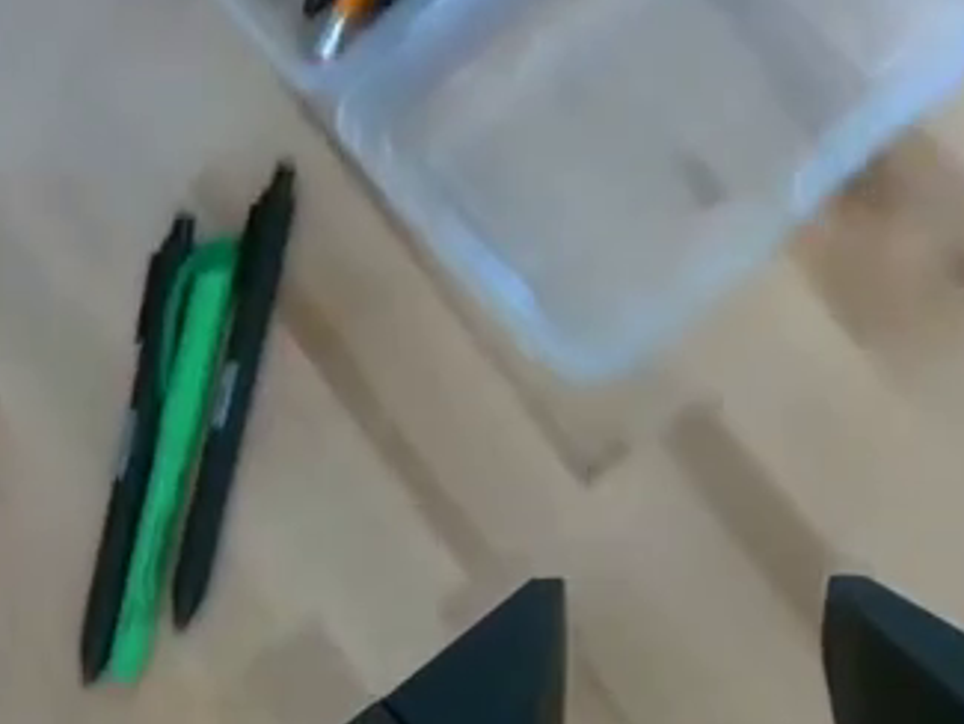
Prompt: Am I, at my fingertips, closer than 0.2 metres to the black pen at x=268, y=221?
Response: No.

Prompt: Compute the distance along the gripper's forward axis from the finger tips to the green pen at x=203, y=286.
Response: Around 19.5 centimetres forward.

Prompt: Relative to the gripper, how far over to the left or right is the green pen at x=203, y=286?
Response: Roughly 13.8 centimetres to the left for the green pen at x=203, y=286.

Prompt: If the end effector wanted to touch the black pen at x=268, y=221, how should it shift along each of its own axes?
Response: In the end effector's own frame, reaching the black pen at x=268, y=221 takes a move of 12.0 centimetres to the left, 2.2 centimetres up and 20.7 centimetres forward.

